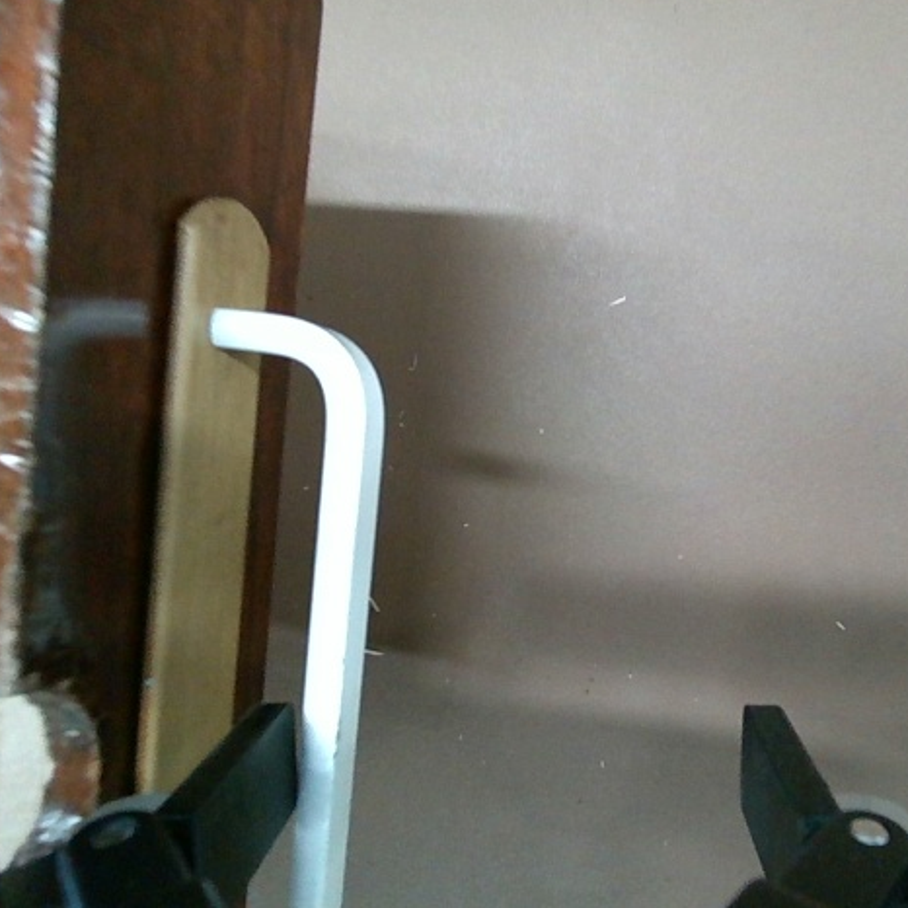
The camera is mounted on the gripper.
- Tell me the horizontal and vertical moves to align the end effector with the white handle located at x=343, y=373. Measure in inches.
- 1.2 inches to the left; 3.1 inches up
